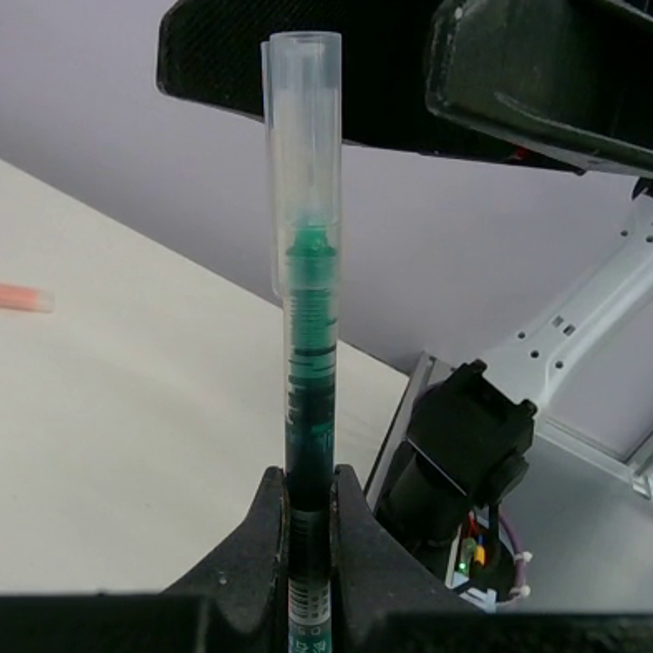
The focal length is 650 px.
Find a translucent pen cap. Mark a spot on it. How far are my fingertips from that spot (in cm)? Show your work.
Where the fingertips would meet: at (309, 481), depth: about 14.9 cm
Translucent pen cap: at (302, 62), depth: about 9.5 cm
Forward = object depth - fingertip depth = 9.5 - 14.9 = -5.4 cm
Right of the fingertips: about 0.0 cm
Down from the fingertips: about -6.9 cm
Straight-line distance = sqrt(forward^2 + right^2 + down^2) = sqrt((-5.4)^2 + 0.0^2 + (-6.9)^2) = 8.8 cm
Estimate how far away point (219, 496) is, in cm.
49.5
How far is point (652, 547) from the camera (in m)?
0.672
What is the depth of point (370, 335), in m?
0.815
